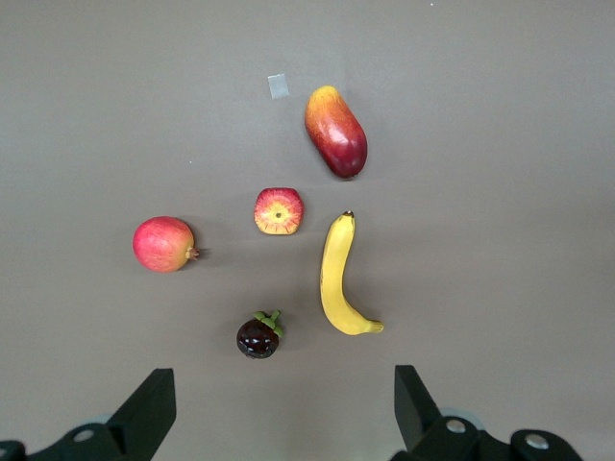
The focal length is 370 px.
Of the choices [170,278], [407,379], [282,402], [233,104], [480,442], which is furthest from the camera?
[282,402]

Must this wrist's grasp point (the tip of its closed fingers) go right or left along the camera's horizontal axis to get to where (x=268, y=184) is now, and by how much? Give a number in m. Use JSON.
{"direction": "left", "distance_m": 0.050}

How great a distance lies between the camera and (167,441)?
0.620 m

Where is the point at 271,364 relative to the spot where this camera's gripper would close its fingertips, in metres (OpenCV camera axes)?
(-0.052, 0.144, 0.427)

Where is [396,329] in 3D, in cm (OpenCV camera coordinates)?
(13.4, 14.8, 57.9)

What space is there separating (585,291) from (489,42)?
39.6cm

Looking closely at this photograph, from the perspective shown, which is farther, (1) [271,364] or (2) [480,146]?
(1) [271,364]

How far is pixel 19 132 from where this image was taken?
520 mm

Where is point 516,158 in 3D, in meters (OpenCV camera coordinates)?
(0.293, -0.108, 0.526)

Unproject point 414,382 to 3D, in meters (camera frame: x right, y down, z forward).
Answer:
(0.037, 0.052, 0.131)

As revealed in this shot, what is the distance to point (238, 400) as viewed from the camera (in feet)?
1.983

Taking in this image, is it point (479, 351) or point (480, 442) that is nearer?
point (480, 442)

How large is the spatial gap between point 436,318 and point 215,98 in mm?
460

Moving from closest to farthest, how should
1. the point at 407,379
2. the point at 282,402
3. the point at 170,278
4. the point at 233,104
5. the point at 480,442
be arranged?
the point at 480,442, the point at 407,379, the point at 233,104, the point at 170,278, the point at 282,402

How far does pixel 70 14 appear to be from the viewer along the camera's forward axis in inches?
19.29

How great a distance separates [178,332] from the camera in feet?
1.907

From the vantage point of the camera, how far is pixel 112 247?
55.4 centimetres

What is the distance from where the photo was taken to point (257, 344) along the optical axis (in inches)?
20.85

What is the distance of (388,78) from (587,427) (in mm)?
648

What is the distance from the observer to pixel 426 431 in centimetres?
11.2

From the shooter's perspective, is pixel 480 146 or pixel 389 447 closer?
pixel 480 146

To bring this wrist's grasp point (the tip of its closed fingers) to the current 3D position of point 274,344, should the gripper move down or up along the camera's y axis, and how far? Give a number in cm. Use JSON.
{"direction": "down", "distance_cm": 9.7}

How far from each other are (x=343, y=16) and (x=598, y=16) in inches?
13.23

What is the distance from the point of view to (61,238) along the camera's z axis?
1.807 feet

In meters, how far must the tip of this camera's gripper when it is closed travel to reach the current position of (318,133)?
0.365

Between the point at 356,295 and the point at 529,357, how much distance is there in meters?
0.298

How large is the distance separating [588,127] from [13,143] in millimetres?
810
